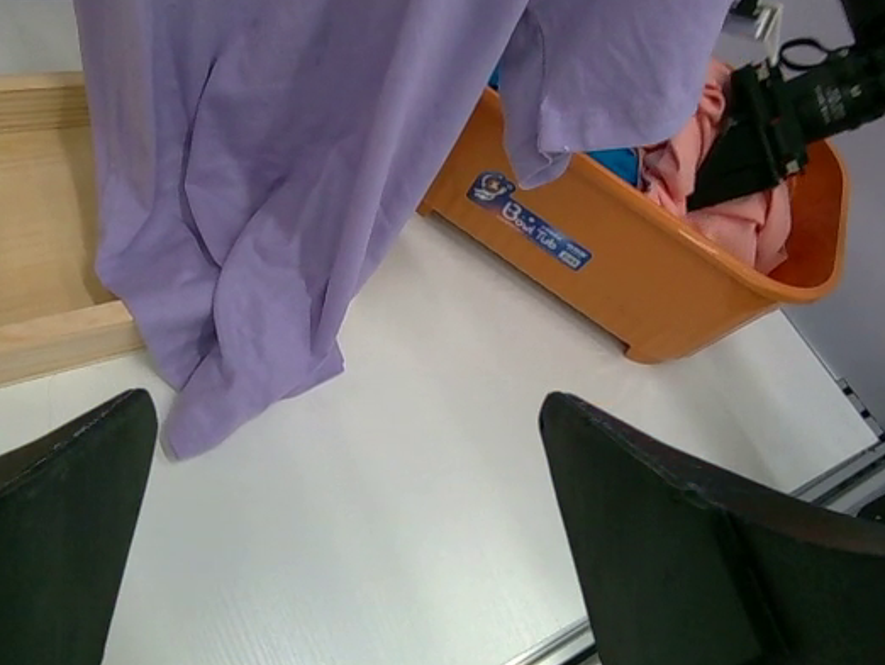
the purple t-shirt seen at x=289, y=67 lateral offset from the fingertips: Left 2 inches.
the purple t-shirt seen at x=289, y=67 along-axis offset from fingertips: 13 inches.
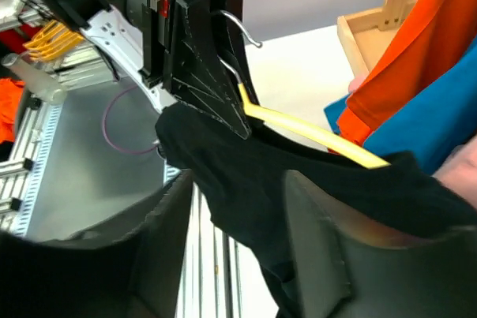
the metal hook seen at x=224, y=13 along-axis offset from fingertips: 5 inches.
